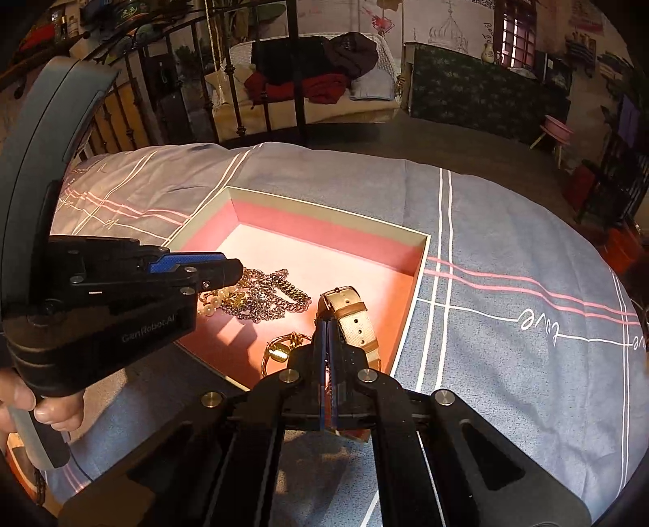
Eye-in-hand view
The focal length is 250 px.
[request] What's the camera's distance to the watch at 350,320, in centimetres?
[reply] 12.7 cm.
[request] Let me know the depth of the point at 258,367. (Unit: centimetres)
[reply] Roughly 16.8 cm.
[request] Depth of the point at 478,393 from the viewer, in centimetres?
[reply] Roughly 13.8 cm from the viewpoint.
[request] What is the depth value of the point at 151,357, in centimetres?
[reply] It's 16.8 cm away.
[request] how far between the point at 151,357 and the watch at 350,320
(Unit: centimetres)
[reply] They're about 17.8 cm apart.
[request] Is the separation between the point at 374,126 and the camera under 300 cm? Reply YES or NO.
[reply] YES
